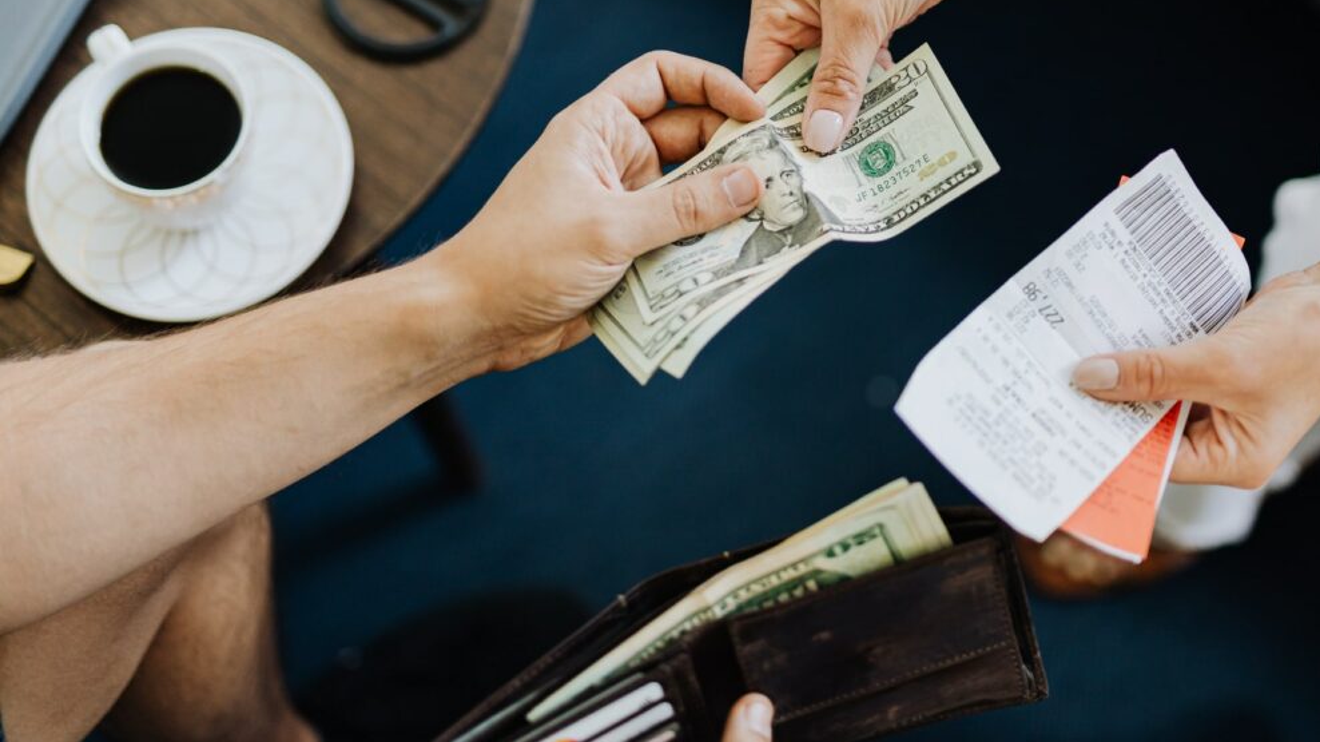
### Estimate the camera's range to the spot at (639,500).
The depth of the spot at (639,500) is 120.8 cm.

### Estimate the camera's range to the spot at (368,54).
The depth of the spot at (368,54) is 86.9 cm.

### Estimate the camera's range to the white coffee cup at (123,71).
The depth of the white coffee cup at (123,71) is 79.9 cm.

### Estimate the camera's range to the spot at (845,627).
The depth of the spot at (845,627) is 78.9 cm.

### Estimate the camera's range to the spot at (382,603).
The depth of the spot at (382,603) is 117.4 cm.

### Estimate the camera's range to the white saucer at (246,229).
The depth of the white saucer at (246,229) is 83.2 cm.

